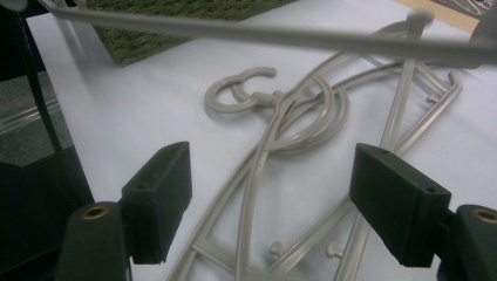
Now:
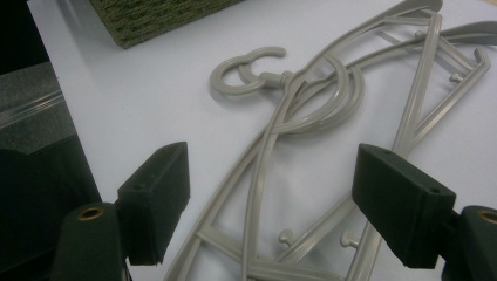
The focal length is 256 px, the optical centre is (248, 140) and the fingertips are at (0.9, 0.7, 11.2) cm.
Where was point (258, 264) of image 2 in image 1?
[250, 274]
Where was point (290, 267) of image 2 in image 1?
[279, 277]
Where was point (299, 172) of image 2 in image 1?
[289, 187]
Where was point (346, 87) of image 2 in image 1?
[332, 106]
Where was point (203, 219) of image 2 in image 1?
[198, 232]
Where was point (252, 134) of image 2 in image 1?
[244, 151]
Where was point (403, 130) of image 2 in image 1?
[384, 147]
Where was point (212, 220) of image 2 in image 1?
[207, 233]
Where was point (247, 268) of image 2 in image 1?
[240, 279]
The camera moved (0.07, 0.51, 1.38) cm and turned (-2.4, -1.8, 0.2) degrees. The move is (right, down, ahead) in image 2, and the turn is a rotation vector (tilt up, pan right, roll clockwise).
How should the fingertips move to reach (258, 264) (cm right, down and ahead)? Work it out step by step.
In image 1: (250, 274)
Lens distortion: small
With the camera's turn undone = (250, 274) rotated by (2.4, 1.8, -0.2) degrees = (258, 261)
Parallax in y = 261 - 264 = -3 px, too small to triangulate
Depth ≈ 15.3 cm
Right of the camera = (x - centre x) * depth / focal length = (258 - 248) * 15.3 / 256 = 0.6 cm
Down from the camera = (y - centre y) * depth / focal length = (264 - 140) * 15.3 / 256 = 7.4 cm
Offset = (right, down, depth) - fingertips = (0.6, 7.4, 15.3) - (0.9, 0.7, 11.2) = (-0.3, 6.7, 4.1) cm
Would the fingertips close on that exact spot? no
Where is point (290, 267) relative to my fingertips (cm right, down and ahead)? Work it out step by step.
In image 1: (279, 277)
Lens distortion: small
With the camera's turn undone = (279, 277) rotated by (2.4, 1.8, -0.2) degrees = (287, 264)
Parallax in x = 287 - 290 = -3 px, too small to triangulate
Depth ≈ 15.2 cm
Right of the camera = (x - centre x) * depth / focal length = (290 - 248) * 15.2 / 256 = 2.5 cm
Down from the camera = (y - centre y) * depth / focal length = (267 - 140) * 15.2 / 256 = 7.5 cm
Offset = (right, down, depth) - fingertips = (2.5, 7.5, 15.2) - (0.9, 0.7, 11.2) = (1.6, 6.8, 4.0) cm
Would the fingertips close on that exact spot? no
